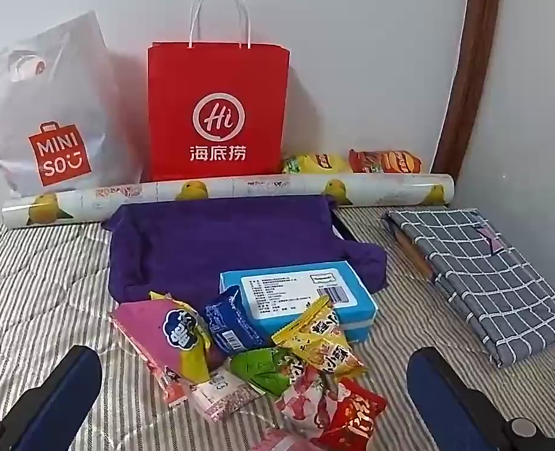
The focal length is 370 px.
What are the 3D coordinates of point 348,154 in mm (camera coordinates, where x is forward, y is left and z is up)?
(823, -162, 162)

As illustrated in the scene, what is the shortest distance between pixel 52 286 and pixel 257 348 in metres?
0.30

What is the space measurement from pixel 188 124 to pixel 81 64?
202mm

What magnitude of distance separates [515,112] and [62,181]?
89.7 cm

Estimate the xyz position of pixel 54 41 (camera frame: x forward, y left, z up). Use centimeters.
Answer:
(38.8, 29.8, 25.8)

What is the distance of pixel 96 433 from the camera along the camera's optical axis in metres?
0.27

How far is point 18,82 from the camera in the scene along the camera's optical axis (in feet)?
1.33

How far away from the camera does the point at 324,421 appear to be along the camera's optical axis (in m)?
0.29

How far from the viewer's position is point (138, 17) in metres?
0.54

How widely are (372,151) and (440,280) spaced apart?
41.8 centimetres

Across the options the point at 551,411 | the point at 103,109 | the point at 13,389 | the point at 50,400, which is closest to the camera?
the point at 50,400

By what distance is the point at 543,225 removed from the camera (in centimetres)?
61.6

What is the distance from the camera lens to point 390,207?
0.71 metres

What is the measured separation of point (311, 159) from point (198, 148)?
0.772ft

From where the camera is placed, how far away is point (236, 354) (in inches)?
12.95

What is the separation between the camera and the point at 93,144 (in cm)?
51.3

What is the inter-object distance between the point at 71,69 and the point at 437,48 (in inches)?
29.52

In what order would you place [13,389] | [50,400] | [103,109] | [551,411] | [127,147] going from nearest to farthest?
[50,400]
[13,389]
[551,411]
[103,109]
[127,147]

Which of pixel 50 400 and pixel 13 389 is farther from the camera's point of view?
pixel 13 389

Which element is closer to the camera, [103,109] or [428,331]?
[428,331]

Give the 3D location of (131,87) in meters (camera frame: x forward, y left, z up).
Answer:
(0.609, 0.266, 0.259)

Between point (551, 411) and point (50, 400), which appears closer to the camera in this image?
point (50, 400)

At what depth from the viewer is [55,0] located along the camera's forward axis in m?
0.47
